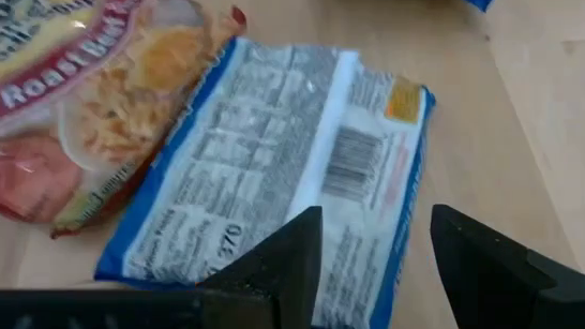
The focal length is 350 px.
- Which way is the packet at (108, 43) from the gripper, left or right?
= left
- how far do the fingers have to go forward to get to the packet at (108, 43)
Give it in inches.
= 2.5
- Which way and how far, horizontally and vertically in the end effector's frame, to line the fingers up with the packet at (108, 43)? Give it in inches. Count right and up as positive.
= [-4.5, 2.0]
